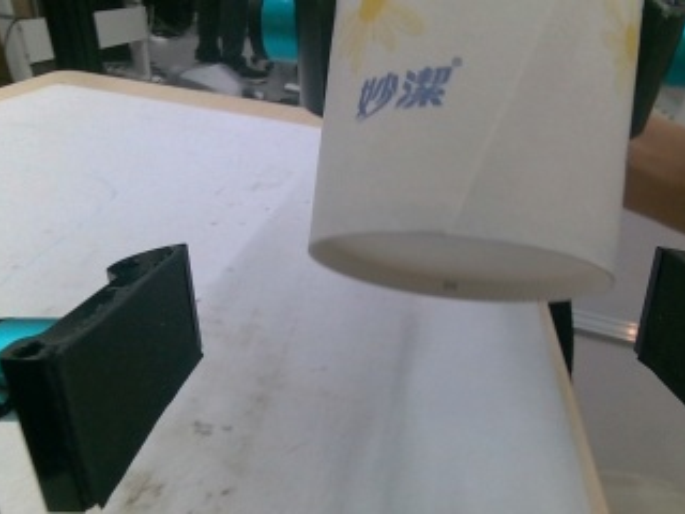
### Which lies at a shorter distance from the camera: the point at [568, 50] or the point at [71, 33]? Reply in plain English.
The point at [568, 50] is closest.

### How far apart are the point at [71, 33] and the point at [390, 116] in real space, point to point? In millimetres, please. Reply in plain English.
Best guess: 1367 mm.

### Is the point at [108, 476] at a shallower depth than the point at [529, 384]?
yes

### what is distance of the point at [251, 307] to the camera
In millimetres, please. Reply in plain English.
That's 269 mm.

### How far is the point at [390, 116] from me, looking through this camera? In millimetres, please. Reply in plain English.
It's 82 mm away.

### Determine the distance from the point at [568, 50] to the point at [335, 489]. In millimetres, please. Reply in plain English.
About 169 mm.

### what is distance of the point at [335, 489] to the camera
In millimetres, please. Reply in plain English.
Estimated at 181 mm.

